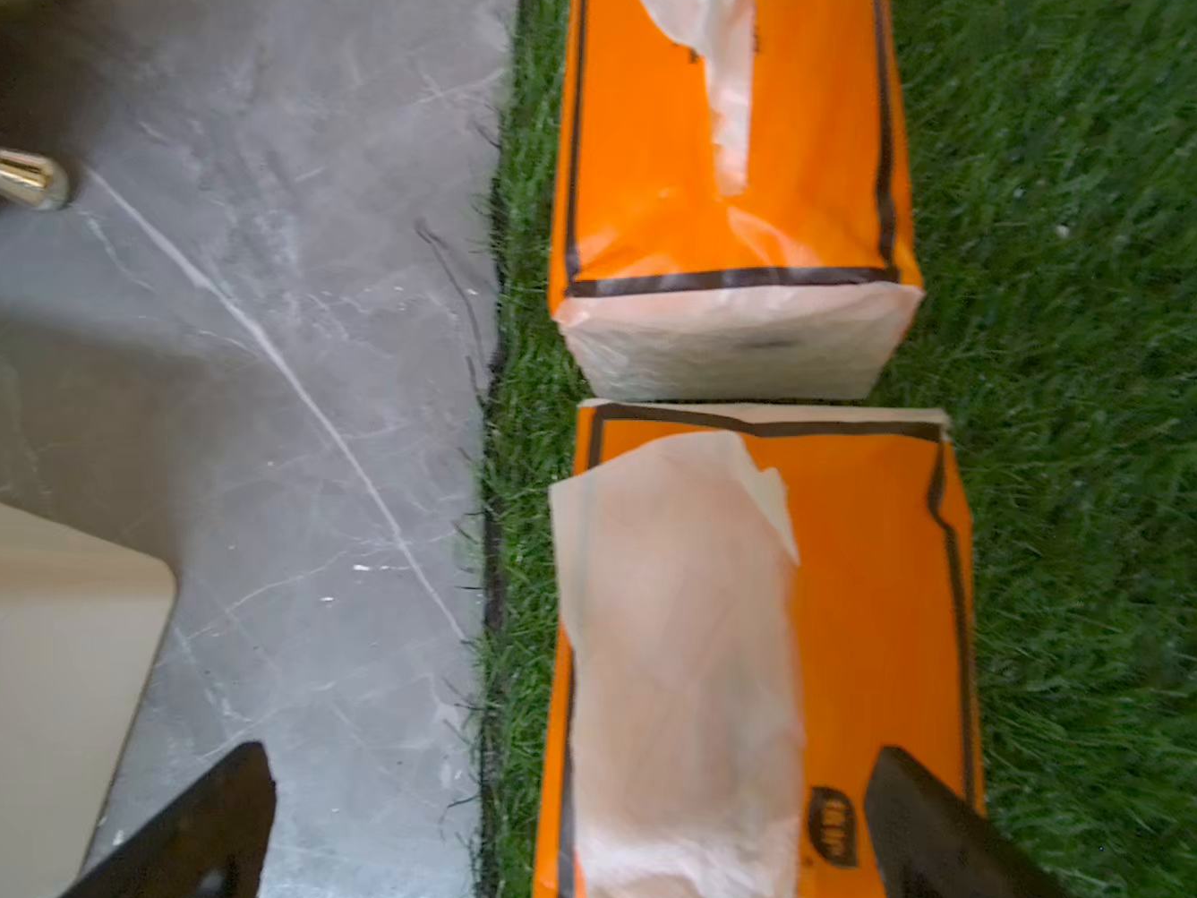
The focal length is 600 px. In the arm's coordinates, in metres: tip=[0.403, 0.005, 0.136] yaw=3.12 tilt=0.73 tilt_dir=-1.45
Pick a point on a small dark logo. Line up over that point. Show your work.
Small dark logo: pixel (829, 807)
Going straight down, the gripper lands at: (579, 731)
Offset right in the image ≈ 0.050 m
Offset up in the image ≈ -0.011 m
Image right, in the arm's axes = (cos(yaw), sin(yaw)) = (cos(3.12), sin(3.12)) = (-1.000, 0.022)
Image up, in the arm's axes = (-sin(yaw), cos(yaw)) = (-0.022, -1.000)
Move = offset right × image right + offset up × image up = 0.050 × (-1.000, 0.022) + (-0.011) × (-0.022, -1.000) = (-0.050, 0.012) m
Goal = tip + move = (0.403, 0.005) + (-0.050, 0.012) = (0.353, 0.017) m
Distance to move = √((-0.050)² + 0.012²) = 0.051 m
Already lined up (within 0.02 m)? 0.051 ≥ 0.02, so no
